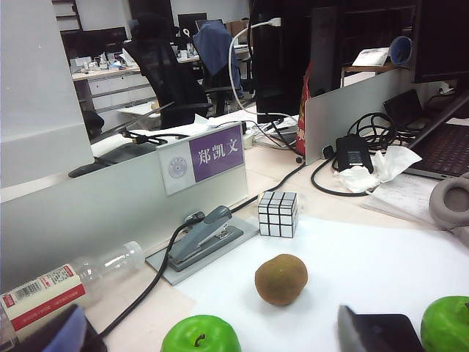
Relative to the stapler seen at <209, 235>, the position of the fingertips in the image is lower.
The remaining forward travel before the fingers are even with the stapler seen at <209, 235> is 36cm.
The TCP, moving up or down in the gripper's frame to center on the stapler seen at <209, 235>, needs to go 26cm down.
